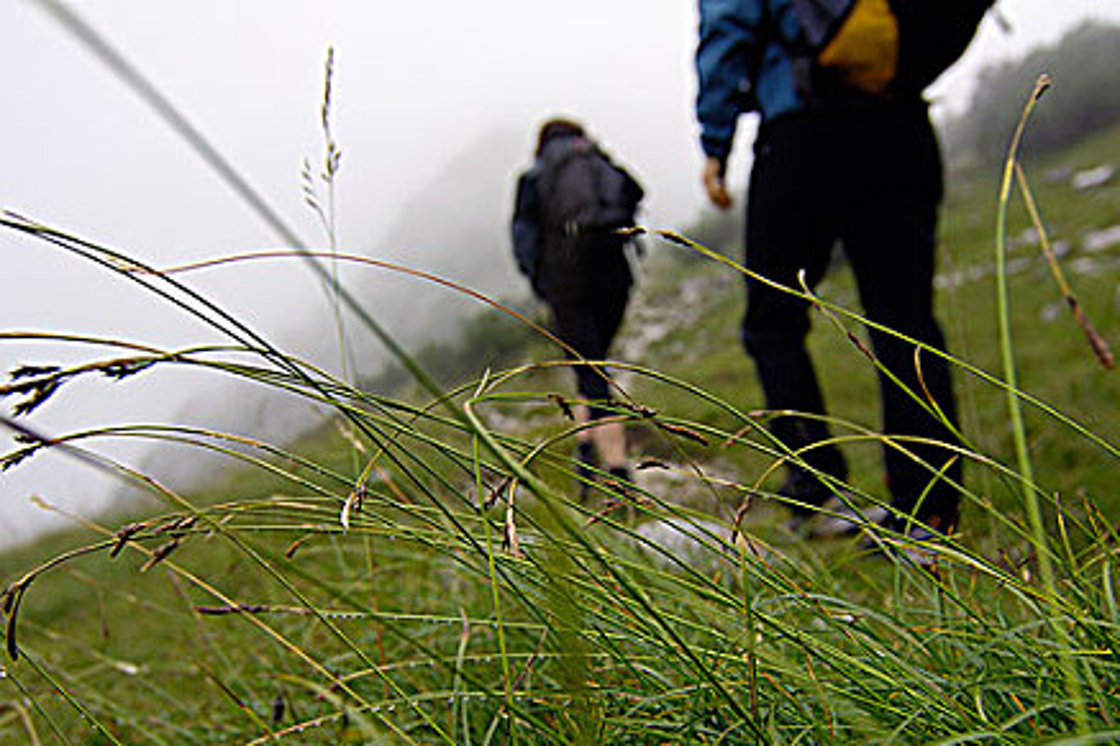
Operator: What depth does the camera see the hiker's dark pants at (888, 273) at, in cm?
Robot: Roughly 197.0 centimetres.
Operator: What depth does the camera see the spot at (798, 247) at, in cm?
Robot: Roughly 210.6 centimetres.
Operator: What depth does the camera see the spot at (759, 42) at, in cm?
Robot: Roughly 205.5 centimetres.
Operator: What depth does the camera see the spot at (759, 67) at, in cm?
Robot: Roughly 208.9 centimetres.
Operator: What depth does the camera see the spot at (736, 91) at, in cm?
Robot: Roughly 213.8 centimetres.
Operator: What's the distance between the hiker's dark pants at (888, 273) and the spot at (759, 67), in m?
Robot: Roughly 0.613 metres.
